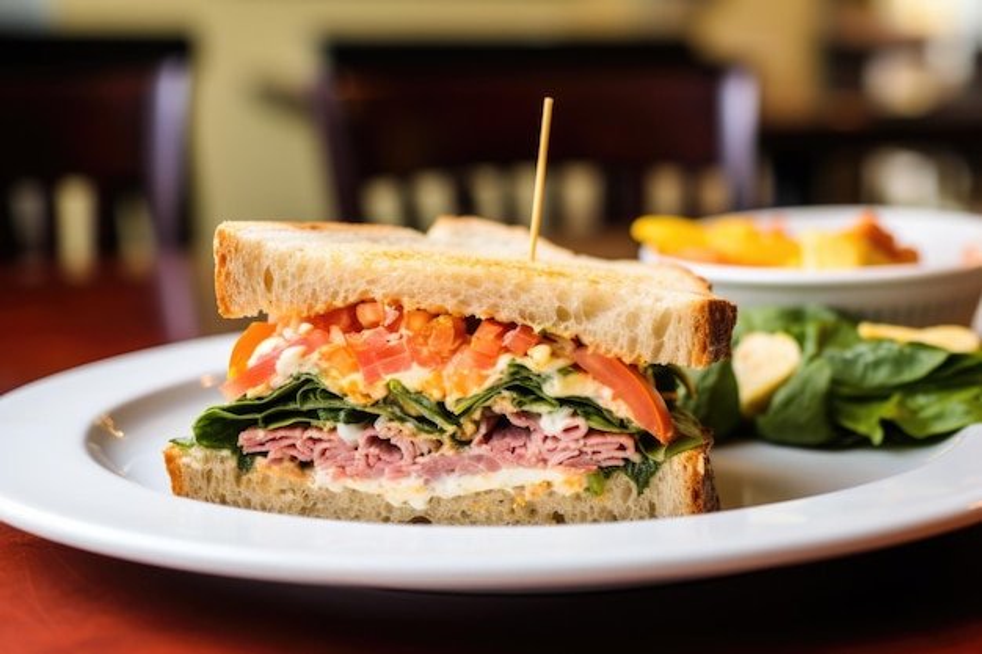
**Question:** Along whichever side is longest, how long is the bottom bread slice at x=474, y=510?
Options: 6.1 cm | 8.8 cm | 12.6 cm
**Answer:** 12.6 cm

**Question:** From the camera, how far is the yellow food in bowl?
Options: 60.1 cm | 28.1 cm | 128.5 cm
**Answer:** 60.1 cm

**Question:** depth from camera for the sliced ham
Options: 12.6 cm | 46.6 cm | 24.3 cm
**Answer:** 46.6 cm

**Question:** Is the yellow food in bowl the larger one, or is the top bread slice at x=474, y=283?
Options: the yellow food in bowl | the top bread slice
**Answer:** the top bread slice

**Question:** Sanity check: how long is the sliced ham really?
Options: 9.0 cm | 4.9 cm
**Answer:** 9.0 cm

